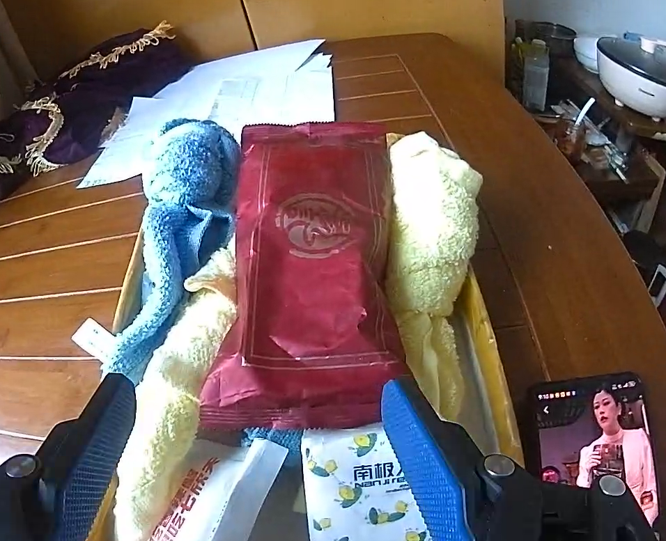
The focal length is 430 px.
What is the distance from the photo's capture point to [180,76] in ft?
1.94

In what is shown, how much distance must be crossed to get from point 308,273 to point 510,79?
3.979ft

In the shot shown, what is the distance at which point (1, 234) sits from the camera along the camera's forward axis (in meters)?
0.38

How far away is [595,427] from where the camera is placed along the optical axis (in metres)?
0.18

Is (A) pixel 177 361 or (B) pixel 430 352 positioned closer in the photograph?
(A) pixel 177 361

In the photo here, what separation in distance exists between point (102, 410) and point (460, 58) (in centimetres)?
58.3

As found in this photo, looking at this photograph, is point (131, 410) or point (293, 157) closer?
point (131, 410)

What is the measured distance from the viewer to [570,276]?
0.26 m

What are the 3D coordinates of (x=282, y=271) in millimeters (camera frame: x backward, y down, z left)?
(-176, 0, 21)

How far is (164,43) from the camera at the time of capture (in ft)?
1.82

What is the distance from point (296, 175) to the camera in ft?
0.68

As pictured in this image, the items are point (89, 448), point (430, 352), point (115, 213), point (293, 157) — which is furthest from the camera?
point (115, 213)

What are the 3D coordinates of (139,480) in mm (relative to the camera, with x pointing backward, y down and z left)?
(-142, 84, 72)

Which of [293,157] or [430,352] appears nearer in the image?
[430,352]

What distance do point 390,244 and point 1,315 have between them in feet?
1.08

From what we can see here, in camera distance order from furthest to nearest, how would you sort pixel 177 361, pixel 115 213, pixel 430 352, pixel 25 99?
pixel 25 99 > pixel 115 213 > pixel 430 352 > pixel 177 361

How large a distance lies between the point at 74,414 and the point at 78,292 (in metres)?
0.12

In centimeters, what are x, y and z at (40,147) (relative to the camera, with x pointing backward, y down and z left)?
(-45.0, -16.5, 37.7)

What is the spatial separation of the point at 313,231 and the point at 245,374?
69mm

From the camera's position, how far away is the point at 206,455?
6.63 inches

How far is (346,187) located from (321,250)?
0.04m

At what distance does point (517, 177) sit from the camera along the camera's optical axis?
1.091 feet

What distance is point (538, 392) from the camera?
7.69 inches
